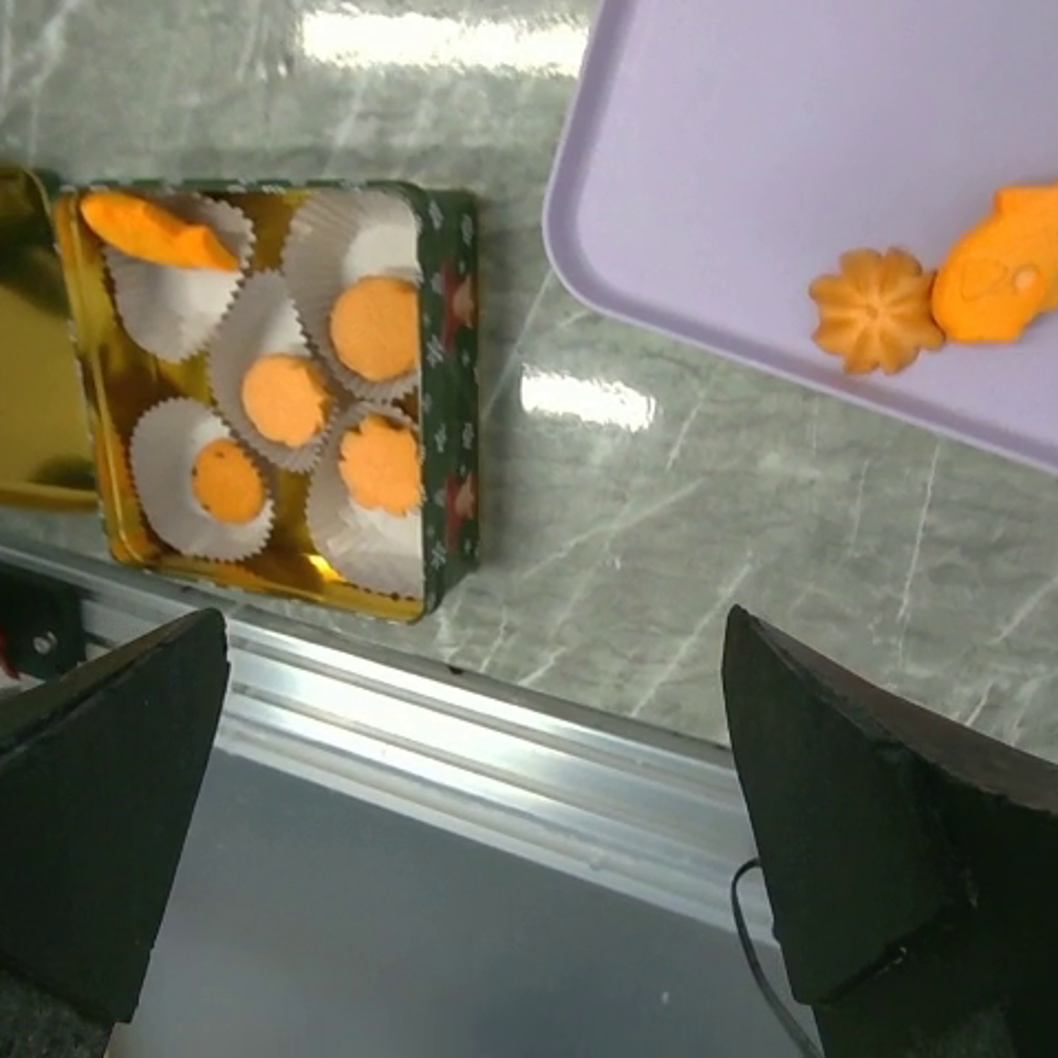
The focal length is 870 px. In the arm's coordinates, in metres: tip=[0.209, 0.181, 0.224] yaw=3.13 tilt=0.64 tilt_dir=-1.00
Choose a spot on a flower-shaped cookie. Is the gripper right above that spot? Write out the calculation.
Flower-shaped cookie: pixel (876, 318)
Where the gripper would land: (704, 395)
Gap right in the picture ≈ 0.058 m
Gap up in the picture ≈ 0.033 m
Picture right, in the arm's axes = (cos(yaw), sin(yaw)) = (cos(3.13), sin(3.13)) = (-1.000, 0.012)
Picture up, in the arm's axes = (-sin(yaw), cos(yaw)) = (-0.012, -1.000)
Move = gap right × picture right + gap up × picture up = 0.058 × (-1.000, 0.012) + 0.033 × (-0.012, -1.000) = (-0.058, -0.032) m
Target = tip + move = (0.209, 0.181) + (-0.058, -0.032) = (0.151, 0.149) m
Distance to move = √((-0.058)² + (-0.032)²) = 0.066 m
Lined up (within 0.02 m)? 0.066 ≥ 0.02, so no
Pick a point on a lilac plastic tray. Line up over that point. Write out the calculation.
Lilac plastic tray: pixel (750, 142)
Where the gripper would land: (704, 395)
Gap right in the picture ≈ 0.010 m
Gap up in the picture ≈ 0.089 m
Picture right, in the arm's axes = (cos(yaw), sin(yaw)) = (cos(3.13), sin(3.13)) = (-1.000, 0.012)
Picture up, in the arm's axes = (-sin(yaw), cos(yaw)) = (-0.012, -1.000)
Move = gap right × picture right + gap up × picture up = 0.010 × (-1.000, 0.012) + 0.089 × (-0.012, -1.000) = (-0.011, -0.089) m
Target = tip + move = (0.209, 0.181) + (-0.011, -0.089) = (0.198, 0.092) m
Distance to move = √((-0.011)² + (-0.089)²) = 0.090 m
Lined up to begin with (within 0.02 m)? 0.090 ≥ 0.02, so no
